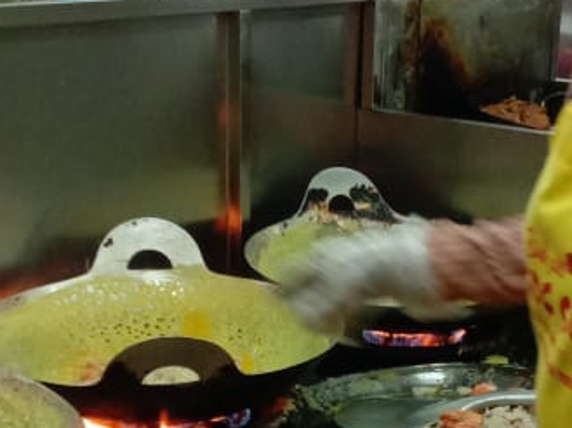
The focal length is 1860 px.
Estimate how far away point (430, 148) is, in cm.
283.7
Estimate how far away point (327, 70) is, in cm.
286.1
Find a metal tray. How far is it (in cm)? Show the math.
Position in the image: (397, 388)
Edge pixels: (287, 411), (534, 385)
Apparent size = √((534 − 287)² + (411 − 385)²) = 248 px
Real size ≈ 31.8 cm
Distance from the camera = focal length × real size ÷ apparent size = 1860 × 31.8 ÷ 248 = 238.5 cm
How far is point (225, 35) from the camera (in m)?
2.666
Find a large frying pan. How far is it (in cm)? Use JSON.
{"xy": [150, 333], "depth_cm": 235.7}
